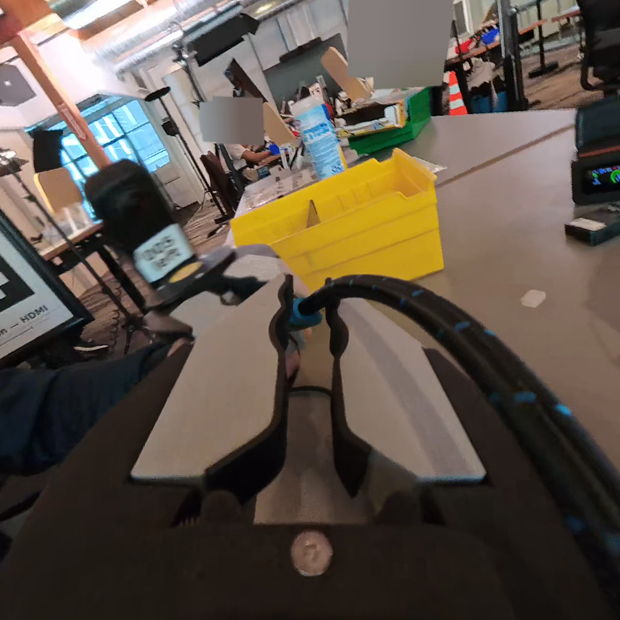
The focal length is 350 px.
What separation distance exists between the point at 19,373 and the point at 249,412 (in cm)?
42.6

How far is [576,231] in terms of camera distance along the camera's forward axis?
1.107 ft

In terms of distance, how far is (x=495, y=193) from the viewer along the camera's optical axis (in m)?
0.50

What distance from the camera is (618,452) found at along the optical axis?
180 millimetres

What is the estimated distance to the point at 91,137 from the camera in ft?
14.80

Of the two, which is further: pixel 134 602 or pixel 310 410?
pixel 310 410

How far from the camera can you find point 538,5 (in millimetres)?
4563

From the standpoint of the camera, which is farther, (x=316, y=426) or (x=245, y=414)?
(x=316, y=426)

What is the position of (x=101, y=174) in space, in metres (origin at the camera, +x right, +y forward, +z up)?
(-0.127, 0.214, 0.082)

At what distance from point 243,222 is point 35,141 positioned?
2028 millimetres

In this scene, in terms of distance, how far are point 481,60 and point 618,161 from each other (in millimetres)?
5073

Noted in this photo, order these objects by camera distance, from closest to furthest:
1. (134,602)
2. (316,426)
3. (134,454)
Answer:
(134,602) < (134,454) < (316,426)

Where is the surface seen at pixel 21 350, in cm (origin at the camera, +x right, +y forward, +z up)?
(-52.1, 63.3, -7.5)

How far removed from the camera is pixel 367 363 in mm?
90

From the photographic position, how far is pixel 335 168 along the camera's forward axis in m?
0.91

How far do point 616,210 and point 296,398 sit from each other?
35.2 centimetres

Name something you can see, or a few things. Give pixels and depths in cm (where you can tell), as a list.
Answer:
- grey desk [570,346]: 24.3 cm
- pale scrap [533,298]: 29.7 cm
- green tray [390,134]
- yellow bin [349,238]: 36.4 cm

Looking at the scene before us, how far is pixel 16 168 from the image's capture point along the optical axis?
67.55 inches
